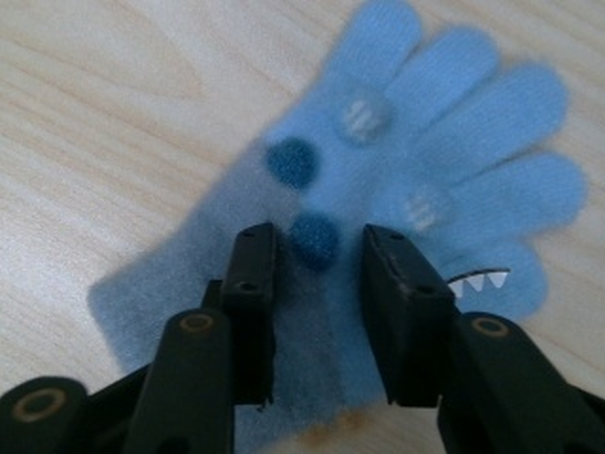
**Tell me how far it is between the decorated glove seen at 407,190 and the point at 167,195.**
roughly 6.4 cm

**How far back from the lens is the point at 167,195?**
11.1 cm, roughly.

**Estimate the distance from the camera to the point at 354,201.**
Close to 10.8 cm.

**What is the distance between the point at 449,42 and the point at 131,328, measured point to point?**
10.8 cm

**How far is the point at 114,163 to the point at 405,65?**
They're about 8.3 cm apart.

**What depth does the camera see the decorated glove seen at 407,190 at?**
It's about 10.8 cm away.

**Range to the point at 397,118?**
Approximately 10.7 cm.

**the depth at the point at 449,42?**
About 10.8 cm.

